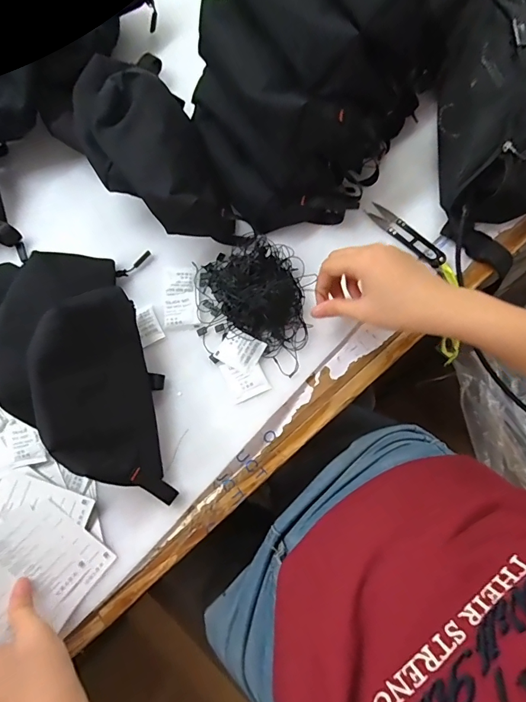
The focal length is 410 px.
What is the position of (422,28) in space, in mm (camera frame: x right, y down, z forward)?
(155, -314, 398)

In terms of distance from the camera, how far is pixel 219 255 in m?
0.459

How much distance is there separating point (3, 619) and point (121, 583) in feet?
0.316

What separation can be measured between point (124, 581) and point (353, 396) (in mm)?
290

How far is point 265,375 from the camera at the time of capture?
0.423 m

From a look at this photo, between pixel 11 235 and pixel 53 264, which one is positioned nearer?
pixel 53 264

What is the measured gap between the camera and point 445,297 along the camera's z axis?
0.340 metres

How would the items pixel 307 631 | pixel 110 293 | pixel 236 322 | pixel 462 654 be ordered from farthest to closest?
pixel 236 322, pixel 110 293, pixel 307 631, pixel 462 654

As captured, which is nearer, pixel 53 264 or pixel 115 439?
pixel 115 439

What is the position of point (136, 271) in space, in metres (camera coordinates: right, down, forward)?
(-0.143, -0.089, 0.462)

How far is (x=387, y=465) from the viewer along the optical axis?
433 mm

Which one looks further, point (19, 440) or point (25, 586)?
point (19, 440)

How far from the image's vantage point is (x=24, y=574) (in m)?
0.371

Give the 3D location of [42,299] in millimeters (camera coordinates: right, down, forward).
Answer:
(-208, -48, 385)

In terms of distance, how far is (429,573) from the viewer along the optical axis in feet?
0.981

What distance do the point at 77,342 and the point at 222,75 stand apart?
0.969 feet

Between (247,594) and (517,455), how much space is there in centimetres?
41.1

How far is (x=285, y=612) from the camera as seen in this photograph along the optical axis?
366mm

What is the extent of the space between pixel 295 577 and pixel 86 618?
0.654 feet

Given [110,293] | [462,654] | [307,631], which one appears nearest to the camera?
[462,654]

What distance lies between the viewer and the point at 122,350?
381mm

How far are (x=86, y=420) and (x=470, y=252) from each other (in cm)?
42.5

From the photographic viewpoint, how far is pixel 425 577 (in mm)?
298
